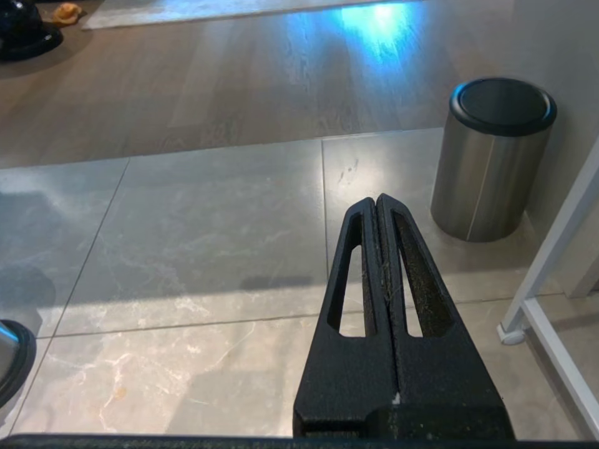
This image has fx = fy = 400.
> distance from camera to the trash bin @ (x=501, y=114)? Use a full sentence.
The distance from the camera to the trash bin @ (x=501, y=114) is 0.761 metres.
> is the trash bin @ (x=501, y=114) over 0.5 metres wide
No.
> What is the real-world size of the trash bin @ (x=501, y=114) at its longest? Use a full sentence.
At its longest, the trash bin @ (x=501, y=114) measures roughly 0.358 metres.
